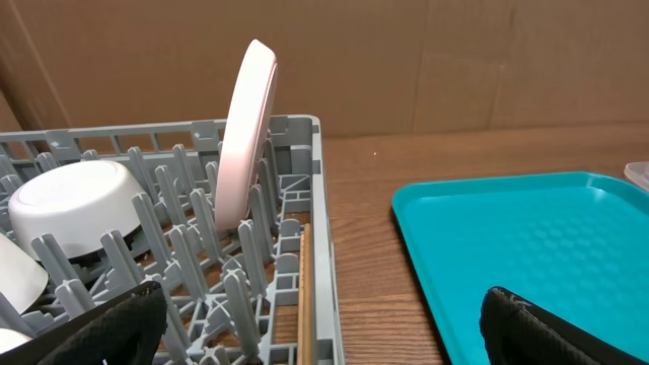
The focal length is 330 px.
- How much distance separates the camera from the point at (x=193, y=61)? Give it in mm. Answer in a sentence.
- The depth of the point at (x=193, y=61) is 536 mm.
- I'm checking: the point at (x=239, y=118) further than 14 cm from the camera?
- yes
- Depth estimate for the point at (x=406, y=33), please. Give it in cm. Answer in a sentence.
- In this image, the depth of the point at (x=406, y=33) is roughly 52.5 cm.
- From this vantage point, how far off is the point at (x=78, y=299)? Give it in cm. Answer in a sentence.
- In this image, the depth of the point at (x=78, y=299) is roughly 19.5 cm.
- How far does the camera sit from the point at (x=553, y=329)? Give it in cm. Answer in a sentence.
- Relative to the camera, the point at (x=553, y=329) sits at a depth of 6.8 cm.
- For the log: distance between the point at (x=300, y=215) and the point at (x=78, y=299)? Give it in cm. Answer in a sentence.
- The straight-line distance between the point at (x=300, y=215) and the point at (x=78, y=299) is 23.0 cm.
